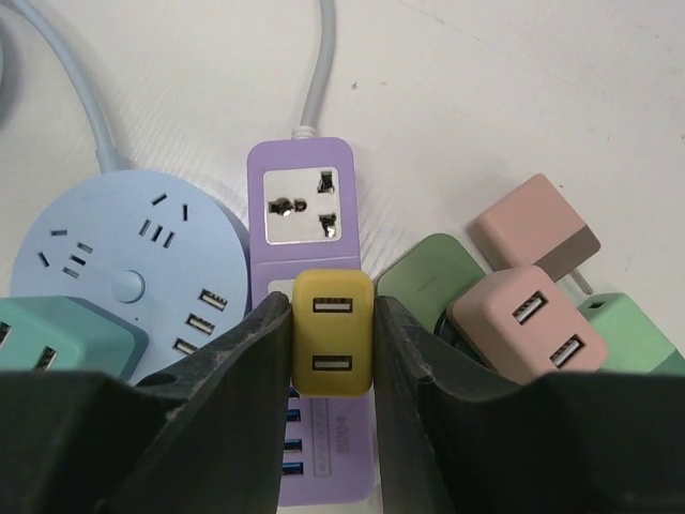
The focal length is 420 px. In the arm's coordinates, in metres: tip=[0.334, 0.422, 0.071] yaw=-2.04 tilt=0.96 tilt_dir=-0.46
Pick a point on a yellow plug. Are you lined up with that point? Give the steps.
Yellow plug: at (332, 299)
Going straight down, the gripper lands at: (332, 306)
Error right in the image ≈ 0.000 m
Error up in the image ≈ 0.004 m
Image right, in the arm's axes = (cos(yaw), sin(yaw)) = (cos(-2.04), sin(-2.04)) = (-0.452, -0.892)
Image up, in the arm's axes = (-sin(yaw), cos(yaw)) = (0.892, -0.452)
Move = error right * image right + error up * image up = 0.000 * (-0.452, -0.892) + 0.004 * (0.892, -0.452) = (0.004, -0.002) m
New position = tip + move = (0.334, 0.422) + (0.004, -0.002) = (0.338, 0.420) m
Distance to move = sqrt(0.004^2 + (-0.002)^2) = 0.004 m
Lined up (within 0.02 m)? 0.004 < 0.02, so yes
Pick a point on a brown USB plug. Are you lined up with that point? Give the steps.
Brown USB plug: at (531, 227)
Going straight down, the gripper lands at: (332, 306)
Error right in the image ≈ 0.089 m
Error up in the image ≈ 0.035 m
Image right, in the arm's axes = (cos(yaw), sin(yaw)) = (cos(-2.04), sin(-2.04)) = (-0.452, -0.892)
Image up, in the arm's axes = (-sin(yaw), cos(yaw)) = (0.892, -0.452)
Move = error right * image right + error up * image up = 0.089 * (-0.452, -0.892) + 0.035 * (0.892, -0.452) = (-0.009, -0.095) m
New position = tip + move = (0.334, 0.422) + (-0.009, -0.095) = (0.325, 0.327) m
Distance to move = sqrt((-0.009)^2 + (-0.095)^2) = 0.095 m
Lined up (within 0.02 m)? 0.095 >= 0.02, so no
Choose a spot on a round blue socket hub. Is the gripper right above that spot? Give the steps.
Round blue socket hub: at (134, 241)
Going straight down, the gripper lands at: (332, 306)
Error right in the image ≈ -0.091 m
Error up in the image ≈ 0.027 m
Image right, in the arm's axes = (cos(yaw), sin(yaw)) = (cos(-2.04), sin(-2.04)) = (-0.452, -0.892)
Image up, in the arm's axes = (-sin(yaw), cos(yaw)) = (0.892, -0.452)
Move = error right * image right + error up * image up = -0.091 * (-0.452, -0.892) + 0.027 * (0.892, -0.452) = (0.065, 0.069) m
New position = tip + move = (0.334, 0.422) + (0.065, 0.069) = (0.399, 0.491) m
Distance to move = sqrt(0.065^2 + 0.069^2) = 0.095 m
Lined up (within 0.02 m)? 0.095 >= 0.02, so no
